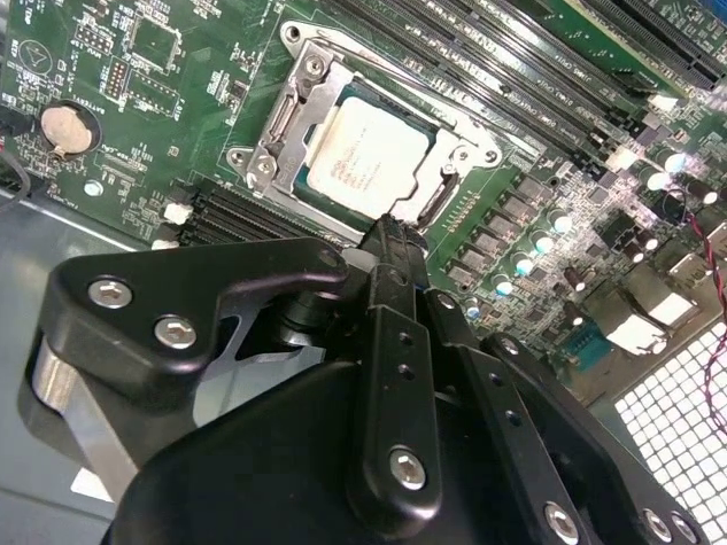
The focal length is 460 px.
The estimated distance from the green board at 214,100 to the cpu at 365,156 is 7 centimetres.
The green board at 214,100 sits 18 centimetres from the camera.
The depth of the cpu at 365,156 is 19 centimetres.
